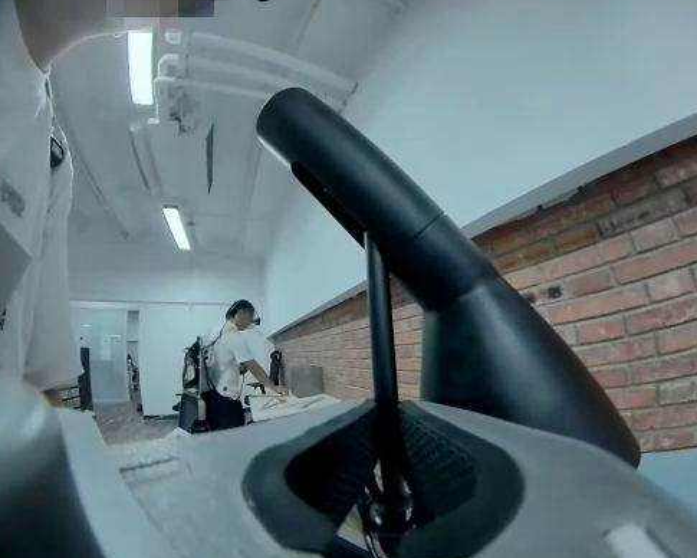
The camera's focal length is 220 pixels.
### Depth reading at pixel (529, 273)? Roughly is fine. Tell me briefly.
The camera is separated from pixel (529, 273) by 47 centimeters.

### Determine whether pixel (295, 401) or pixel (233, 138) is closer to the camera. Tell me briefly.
In the depth comparison of pixel (295, 401) and pixel (233, 138), the closer one is pixel (295, 401).

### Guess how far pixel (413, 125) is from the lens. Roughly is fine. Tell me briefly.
The distance between the lens and pixel (413, 125) is 74 centimeters.

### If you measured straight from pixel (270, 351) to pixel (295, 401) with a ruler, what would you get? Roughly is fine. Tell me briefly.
A string stretched from pixel (270, 351) to pixel (295, 401) would measure 263 centimeters.

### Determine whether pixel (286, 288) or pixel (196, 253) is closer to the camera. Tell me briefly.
Of pixel (196, 253) and pixel (286, 288), the one nearer the lens is pixel (286, 288).

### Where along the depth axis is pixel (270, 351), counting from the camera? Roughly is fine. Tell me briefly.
The estimated depth of pixel (270, 351) from the camera is 393 centimeters.

